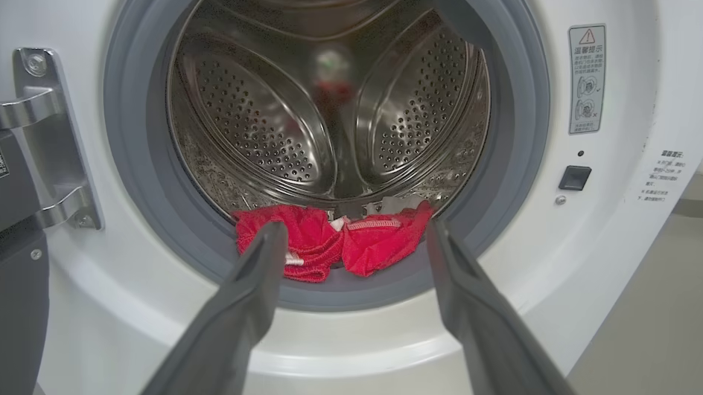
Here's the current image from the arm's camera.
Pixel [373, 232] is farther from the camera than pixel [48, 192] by 133 millimetres.
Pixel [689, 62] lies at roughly 230 millimetres from the camera.
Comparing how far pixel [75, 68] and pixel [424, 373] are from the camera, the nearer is pixel [75, 68].
